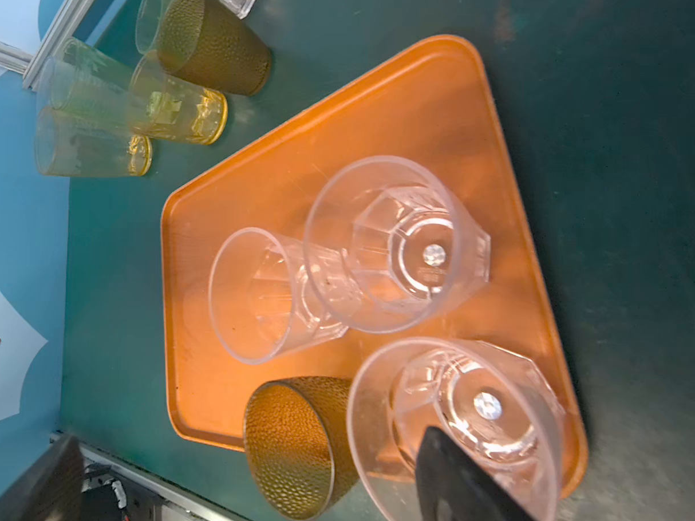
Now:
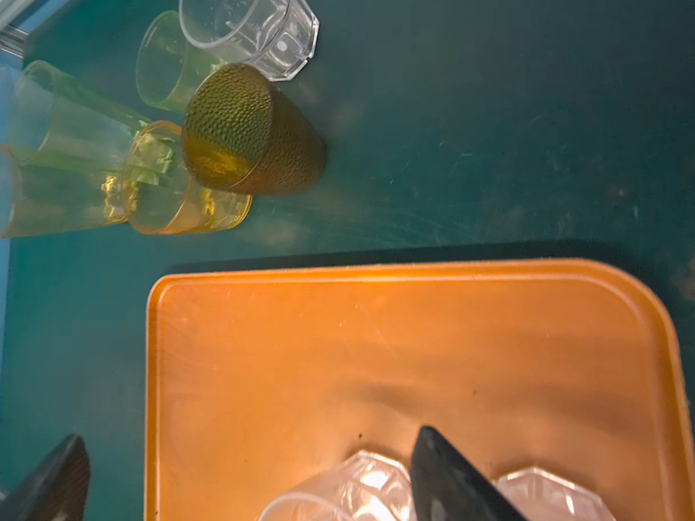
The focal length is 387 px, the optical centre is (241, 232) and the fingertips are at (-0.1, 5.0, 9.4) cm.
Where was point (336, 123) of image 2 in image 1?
[278, 37]
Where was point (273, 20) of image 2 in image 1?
out of view
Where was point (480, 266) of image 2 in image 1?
[367, 77]
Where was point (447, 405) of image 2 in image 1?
[363, 197]
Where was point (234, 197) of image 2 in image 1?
[211, 110]
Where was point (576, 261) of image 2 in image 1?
[421, 43]
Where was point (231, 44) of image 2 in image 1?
out of view
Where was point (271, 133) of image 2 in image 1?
[205, 19]
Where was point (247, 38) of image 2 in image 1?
out of view
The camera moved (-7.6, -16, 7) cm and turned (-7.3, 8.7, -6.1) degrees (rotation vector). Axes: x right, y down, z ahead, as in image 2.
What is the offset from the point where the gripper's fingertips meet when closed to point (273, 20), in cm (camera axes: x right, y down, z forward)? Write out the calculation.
Same point in image 1: out of view, so can't triangulate
Depth by eye ≈ 27.7 cm
Right of the camera ≈ 2.3 cm
Down from the camera ≈ -14.1 cm
From the fingertips = (right, down, depth) − fingertips = (2.3, -14.1, 27.7) − (-0.1, 5.0, 9.4) = (2.4, -19.1, 18.3) cm
If I closed now, would that point be between the fingertips? no
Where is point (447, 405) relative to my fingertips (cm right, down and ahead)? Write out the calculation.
Same point in image 1: (363, 197)
Lens distortion: small
Without the rotation = (363, 197) rotated by (7.3, -8.7, 6.1) degrees = (308, 159)
Parallax in y = 159 − 405 = -246 px
Pixels from centre = 159 − 232 = -73 px
Depth = (focal length × move down − pixels from centre × move ahead) ÷ parallax = (387 × (-16) − (-73) × 7) ÷ (-246) = (-6192 − (-511)) ÷ (-246) = -5681 ÷ (-246) = 23.1 cm
Right of the camera ≈ 12.3 cm
Down from the camera ≈ 9.7 cm
From the fingertips = (right, down, depth) − fingertips = (12.3, 9.7, 23.1) − (-0.1, 5.0, 9.4) = (12.4, 4.7, 13.7) cm
If I closed now, would that point be between the fingertips? no
